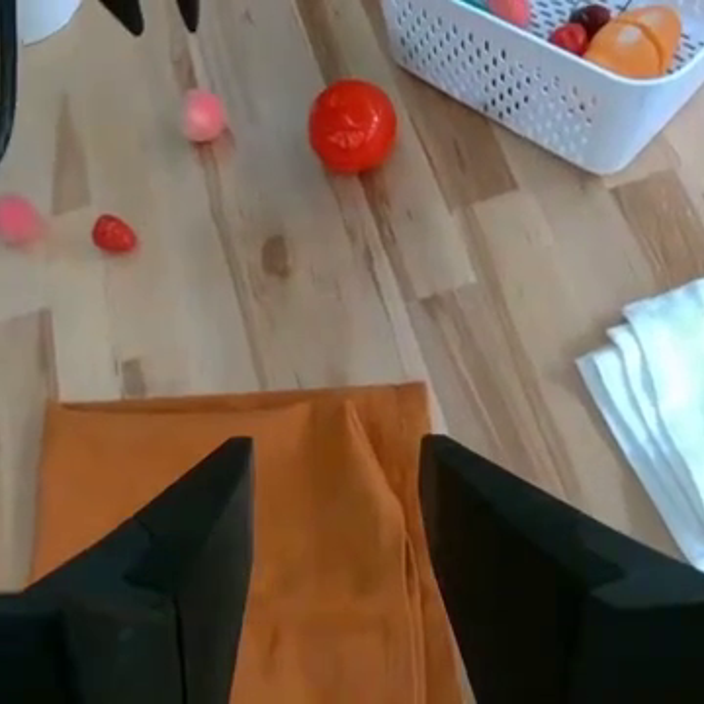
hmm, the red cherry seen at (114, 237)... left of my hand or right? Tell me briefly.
Left, no doubt.
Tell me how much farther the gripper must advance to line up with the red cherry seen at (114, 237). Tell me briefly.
Close to 320 mm.
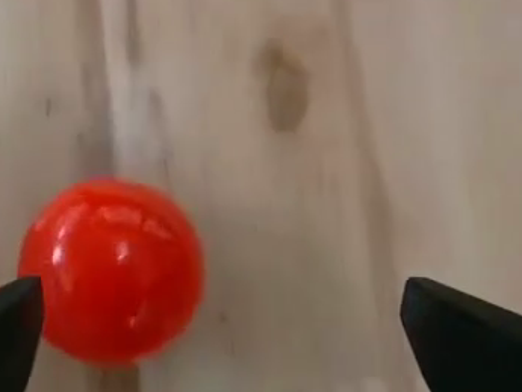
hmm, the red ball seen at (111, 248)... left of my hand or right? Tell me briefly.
Left, no doubt.
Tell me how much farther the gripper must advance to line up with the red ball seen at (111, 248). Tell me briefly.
Close to 26 mm.
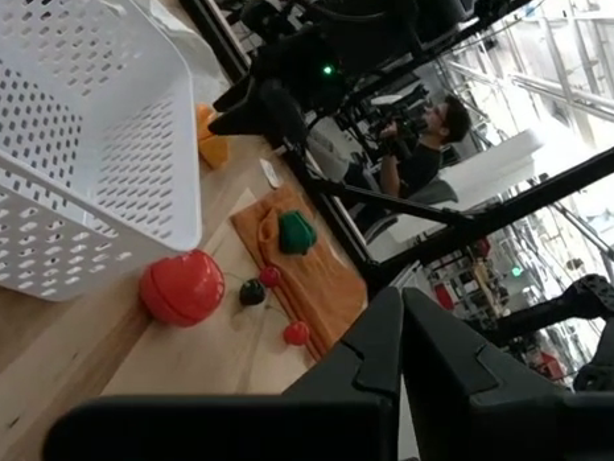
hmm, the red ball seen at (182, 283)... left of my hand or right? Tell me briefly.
Left, no doubt.
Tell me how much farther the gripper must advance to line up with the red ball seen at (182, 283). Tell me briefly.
Close to 161 mm.
